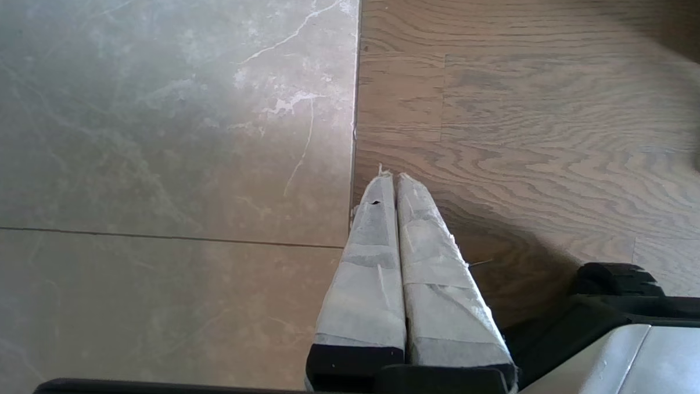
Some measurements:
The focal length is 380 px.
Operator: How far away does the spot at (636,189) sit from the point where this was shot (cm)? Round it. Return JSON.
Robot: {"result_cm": 55}
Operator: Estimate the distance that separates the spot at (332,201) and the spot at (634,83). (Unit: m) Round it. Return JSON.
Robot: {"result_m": 0.48}
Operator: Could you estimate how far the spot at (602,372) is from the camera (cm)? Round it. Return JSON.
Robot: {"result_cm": 36}
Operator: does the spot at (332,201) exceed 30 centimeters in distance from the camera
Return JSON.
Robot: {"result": true}
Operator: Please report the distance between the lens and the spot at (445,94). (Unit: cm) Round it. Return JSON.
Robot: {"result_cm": 56}
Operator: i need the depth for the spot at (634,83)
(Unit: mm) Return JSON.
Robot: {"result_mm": 536}
